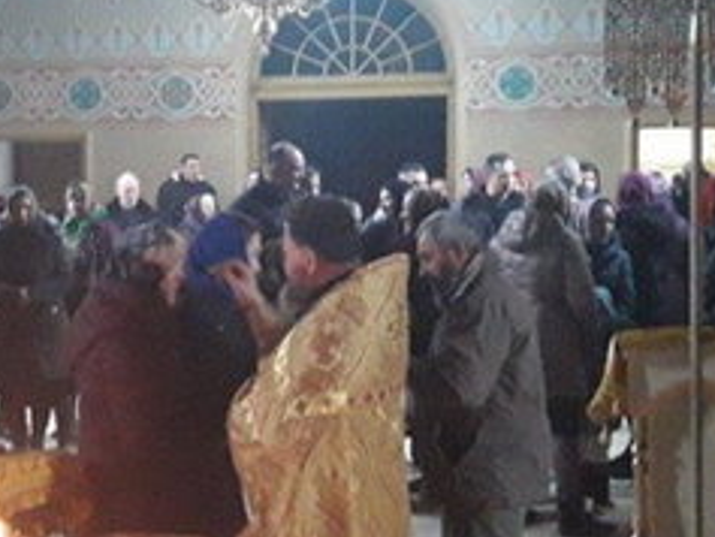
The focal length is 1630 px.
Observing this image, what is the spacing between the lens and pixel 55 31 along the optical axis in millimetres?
15569

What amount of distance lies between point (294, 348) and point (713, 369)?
9.40ft

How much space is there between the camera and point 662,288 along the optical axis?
792cm

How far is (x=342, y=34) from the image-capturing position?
1553cm

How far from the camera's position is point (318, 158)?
55.0 ft

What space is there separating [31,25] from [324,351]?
1227 cm

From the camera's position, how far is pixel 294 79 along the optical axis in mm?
15547

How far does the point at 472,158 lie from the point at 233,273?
36.5 feet

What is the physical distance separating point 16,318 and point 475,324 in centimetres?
452

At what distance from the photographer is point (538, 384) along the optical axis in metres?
5.01

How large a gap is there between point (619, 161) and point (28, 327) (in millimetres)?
7503

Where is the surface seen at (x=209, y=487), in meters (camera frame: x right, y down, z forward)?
(-0.40, 0.59, 4.38)

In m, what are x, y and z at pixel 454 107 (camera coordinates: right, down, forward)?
(0.86, -1.47, 15.08)

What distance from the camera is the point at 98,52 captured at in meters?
15.5

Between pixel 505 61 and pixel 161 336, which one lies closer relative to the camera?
pixel 161 336

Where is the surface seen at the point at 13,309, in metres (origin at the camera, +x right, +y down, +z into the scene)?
(-1.87, 0.22, 8.74)

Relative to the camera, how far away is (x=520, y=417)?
495cm

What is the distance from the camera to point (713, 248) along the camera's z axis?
289 inches

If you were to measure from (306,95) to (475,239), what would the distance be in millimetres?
10838
